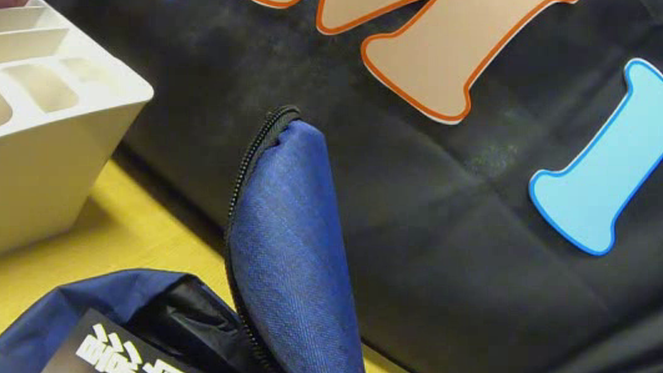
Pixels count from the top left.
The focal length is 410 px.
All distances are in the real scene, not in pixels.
The distance of point (192, 334) from point (601, 211) is about 48.5 cm.
Along the camera's viewing axis, point (106, 156) is 35.5 cm out.
Given point (192, 334) and point (471, 65), the farther one from the lens is point (471, 65).
Point (457, 56) is at a depth of 41.1 cm.
Point (628, 296) lies at roughly 44.8 cm from the camera.
